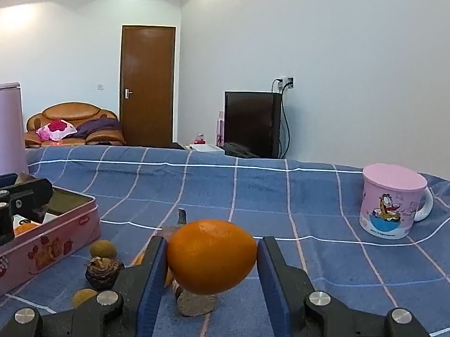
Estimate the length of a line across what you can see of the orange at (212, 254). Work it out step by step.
Physical span ≈ 3.2 cm
Edges: (212, 219), (212, 294)
Apparent span = 294 − 219 = 75 px
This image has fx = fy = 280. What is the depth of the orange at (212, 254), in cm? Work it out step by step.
Distance = focal length × physical span ÷ apparent span = 280 × 3.2 ÷ 75 = 11.9 cm
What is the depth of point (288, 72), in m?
1.73
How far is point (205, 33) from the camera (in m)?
3.16
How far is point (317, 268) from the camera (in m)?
0.27
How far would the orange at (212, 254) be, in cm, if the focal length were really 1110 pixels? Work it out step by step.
Distance = focal length × physical span ÷ apparent span = 1110 × 3.2 ÷ 75 = 47.4 cm
